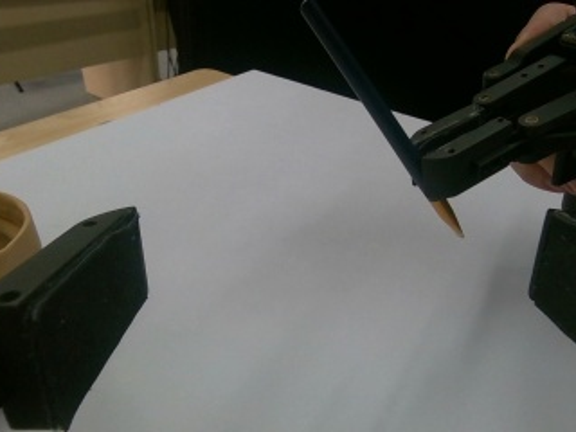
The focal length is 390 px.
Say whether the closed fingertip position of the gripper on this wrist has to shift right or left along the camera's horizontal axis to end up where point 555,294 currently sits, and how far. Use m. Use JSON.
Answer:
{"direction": "right", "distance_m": 0.048}

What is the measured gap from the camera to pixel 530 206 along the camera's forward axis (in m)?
0.369

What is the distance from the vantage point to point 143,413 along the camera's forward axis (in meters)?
0.192

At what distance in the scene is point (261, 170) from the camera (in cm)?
38.2

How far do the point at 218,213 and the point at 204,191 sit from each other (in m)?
0.034

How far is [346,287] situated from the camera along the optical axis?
26.9 cm

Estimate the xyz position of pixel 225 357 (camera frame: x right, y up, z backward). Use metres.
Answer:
(-0.035, -0.079, -0.219)

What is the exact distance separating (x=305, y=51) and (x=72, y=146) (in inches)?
36.45

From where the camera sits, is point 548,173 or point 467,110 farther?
point 548,173

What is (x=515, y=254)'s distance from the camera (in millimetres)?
311

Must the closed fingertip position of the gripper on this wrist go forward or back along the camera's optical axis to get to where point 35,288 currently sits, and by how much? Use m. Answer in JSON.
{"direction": "back", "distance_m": 0.052}

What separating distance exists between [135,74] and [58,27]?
0.416 m

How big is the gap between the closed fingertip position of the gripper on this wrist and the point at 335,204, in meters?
0.238

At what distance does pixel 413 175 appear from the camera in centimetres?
16.7

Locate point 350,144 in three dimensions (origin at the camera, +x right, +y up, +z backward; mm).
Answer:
(70, 80, -439)

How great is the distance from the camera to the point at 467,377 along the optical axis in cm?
22.1

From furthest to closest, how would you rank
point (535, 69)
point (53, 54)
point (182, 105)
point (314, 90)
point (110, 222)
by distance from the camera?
point (53, 54)
point (314, 90)
point (182, 105)
point (535, 69)
point (110, 222)

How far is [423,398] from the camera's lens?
0.685 feet

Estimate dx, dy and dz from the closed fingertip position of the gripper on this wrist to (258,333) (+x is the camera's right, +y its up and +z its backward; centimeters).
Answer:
(-3.0, -6.8, -12.1)

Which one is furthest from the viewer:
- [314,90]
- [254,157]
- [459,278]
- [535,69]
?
[314,90]

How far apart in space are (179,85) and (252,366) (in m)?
0.489

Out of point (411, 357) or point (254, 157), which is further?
point (254, 157)

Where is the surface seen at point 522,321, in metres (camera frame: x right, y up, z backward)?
(0.158, -0.071, -0.257)

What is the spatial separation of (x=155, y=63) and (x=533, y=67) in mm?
1882

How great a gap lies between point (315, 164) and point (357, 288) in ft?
0.550

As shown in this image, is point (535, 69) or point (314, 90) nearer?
point (535, 69)

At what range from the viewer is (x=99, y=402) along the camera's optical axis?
194 millimetres
